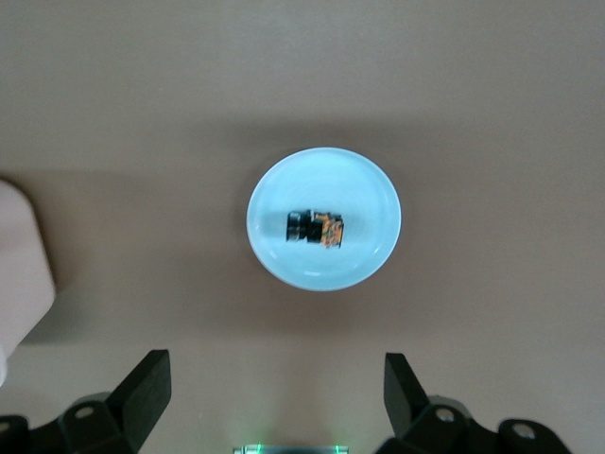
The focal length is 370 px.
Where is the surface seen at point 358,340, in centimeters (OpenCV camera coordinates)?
(7.8, 16.1, 52.7)

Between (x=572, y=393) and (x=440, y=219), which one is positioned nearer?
(x=440, y=219)

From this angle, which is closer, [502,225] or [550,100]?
[550,100]

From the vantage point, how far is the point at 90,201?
444mm

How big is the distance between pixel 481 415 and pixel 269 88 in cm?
59.0

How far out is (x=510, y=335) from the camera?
1.724ft

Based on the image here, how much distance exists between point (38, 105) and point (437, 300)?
0.540 m

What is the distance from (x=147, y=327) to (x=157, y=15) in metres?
0.394

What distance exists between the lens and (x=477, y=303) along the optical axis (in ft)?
1.652

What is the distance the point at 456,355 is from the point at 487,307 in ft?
0.291

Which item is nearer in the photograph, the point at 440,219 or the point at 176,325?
the point at 440,219

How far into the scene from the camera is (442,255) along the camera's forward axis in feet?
1.558

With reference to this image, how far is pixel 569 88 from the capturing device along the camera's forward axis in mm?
397

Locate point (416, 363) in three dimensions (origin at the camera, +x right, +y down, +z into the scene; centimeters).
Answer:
(16.7, 20.2, 54.4)

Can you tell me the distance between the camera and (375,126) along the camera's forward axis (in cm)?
41.2

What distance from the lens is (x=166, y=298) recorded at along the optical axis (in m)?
0.498

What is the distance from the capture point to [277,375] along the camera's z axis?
0.551 meters
